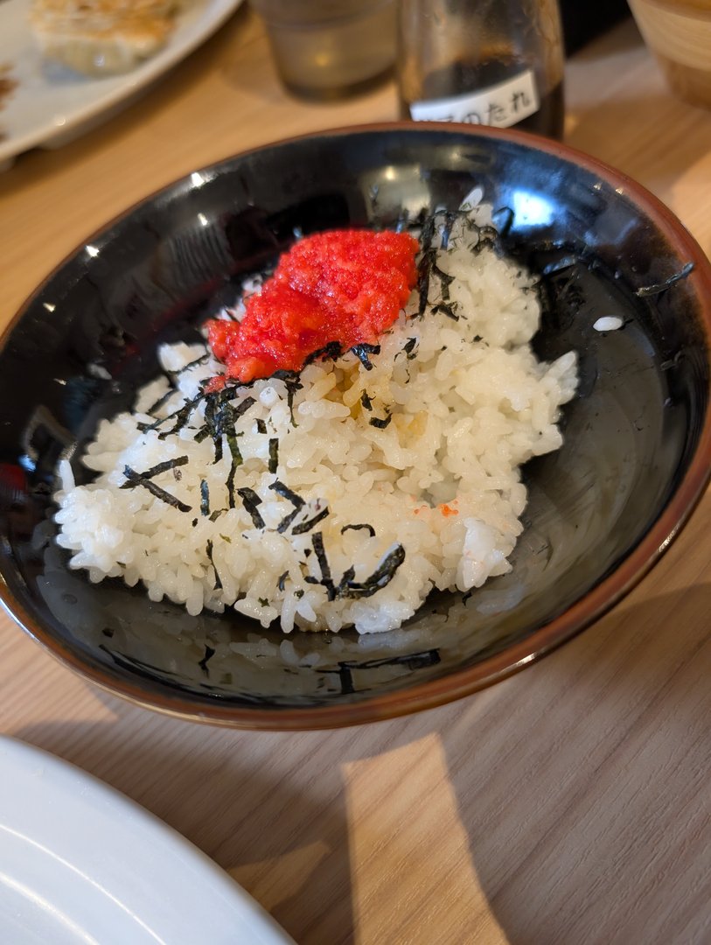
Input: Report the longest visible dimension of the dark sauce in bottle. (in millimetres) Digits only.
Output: 49
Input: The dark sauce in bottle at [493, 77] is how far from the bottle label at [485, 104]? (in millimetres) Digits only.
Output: 11
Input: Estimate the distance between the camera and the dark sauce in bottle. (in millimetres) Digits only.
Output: 389
